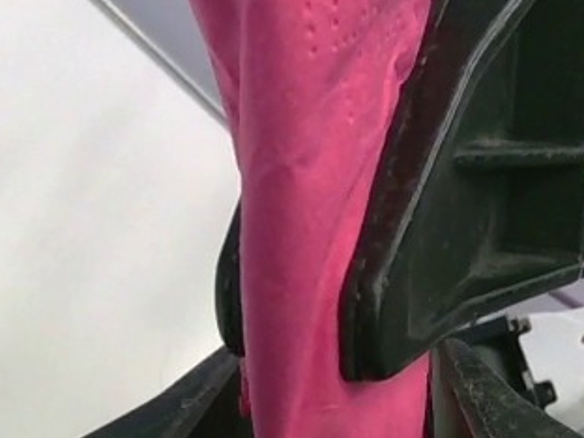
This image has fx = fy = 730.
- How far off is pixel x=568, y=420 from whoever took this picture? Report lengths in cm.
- 39.7 centimetres.
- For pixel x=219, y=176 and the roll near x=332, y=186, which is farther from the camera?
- Pixel x=219, y=176.
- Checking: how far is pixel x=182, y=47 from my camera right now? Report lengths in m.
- 0.682 metres.
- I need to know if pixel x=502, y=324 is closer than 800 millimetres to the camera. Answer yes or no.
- Yes.
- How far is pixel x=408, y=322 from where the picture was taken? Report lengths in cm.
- 9.0 centimetres.
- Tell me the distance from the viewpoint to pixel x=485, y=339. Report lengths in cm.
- 42.1 centimetres.
